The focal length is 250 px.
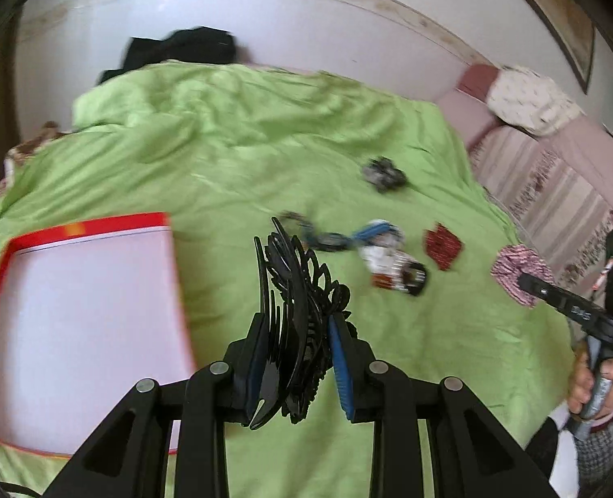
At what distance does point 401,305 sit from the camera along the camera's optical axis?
0.299 meters

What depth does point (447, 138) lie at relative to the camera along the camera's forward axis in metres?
0.560

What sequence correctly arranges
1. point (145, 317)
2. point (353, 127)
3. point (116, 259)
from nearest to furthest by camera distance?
point (145, 317) → point (116, 259) → point (353, 127)

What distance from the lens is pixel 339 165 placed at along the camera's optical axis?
1.741 feet

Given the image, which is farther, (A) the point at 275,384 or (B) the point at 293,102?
(B) the point at 293,102

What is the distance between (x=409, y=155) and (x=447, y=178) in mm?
114

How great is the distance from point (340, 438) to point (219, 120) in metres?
0.576

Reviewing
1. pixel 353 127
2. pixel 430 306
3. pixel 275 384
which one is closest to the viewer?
pixel 275 384

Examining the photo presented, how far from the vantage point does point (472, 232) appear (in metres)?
0.476

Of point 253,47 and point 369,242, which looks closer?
point 369,242

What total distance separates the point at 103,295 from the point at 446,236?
0.495 metres

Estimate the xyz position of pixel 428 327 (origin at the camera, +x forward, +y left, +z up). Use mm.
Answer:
(278, -155, -99)

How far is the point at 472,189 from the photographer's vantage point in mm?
622

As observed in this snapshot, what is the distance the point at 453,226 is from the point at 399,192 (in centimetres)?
14.4

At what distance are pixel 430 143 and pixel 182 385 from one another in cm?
69.5

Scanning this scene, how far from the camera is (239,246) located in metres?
0.301

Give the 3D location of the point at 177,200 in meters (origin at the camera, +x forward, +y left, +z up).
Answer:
(0.332, 0.192, 0.074)

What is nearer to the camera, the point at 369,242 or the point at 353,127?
the point at 369,242

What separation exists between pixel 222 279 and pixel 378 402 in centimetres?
22.7

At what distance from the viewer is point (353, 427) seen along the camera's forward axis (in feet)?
0.575

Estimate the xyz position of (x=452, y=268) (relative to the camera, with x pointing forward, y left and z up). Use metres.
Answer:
(0.375, -0.251, -0.031)

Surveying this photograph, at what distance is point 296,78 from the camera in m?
0.489

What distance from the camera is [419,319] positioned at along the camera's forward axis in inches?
11.21
